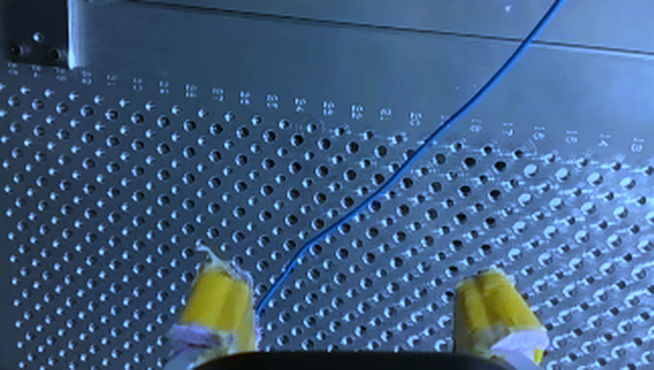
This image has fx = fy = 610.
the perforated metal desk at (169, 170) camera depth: 45.6 centimetres
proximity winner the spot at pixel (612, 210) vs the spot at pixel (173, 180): the spot at pixel (612, 210)
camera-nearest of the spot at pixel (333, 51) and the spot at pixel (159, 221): the spot at pixel (333, 51)
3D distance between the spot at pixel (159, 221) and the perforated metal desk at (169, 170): 4.2 centimetres
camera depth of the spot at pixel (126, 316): 49.9 centimetres
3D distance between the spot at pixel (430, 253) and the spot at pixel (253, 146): 14.7 centimetres
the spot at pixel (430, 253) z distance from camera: 42.9 centimetres
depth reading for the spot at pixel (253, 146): 43.9 centimetres
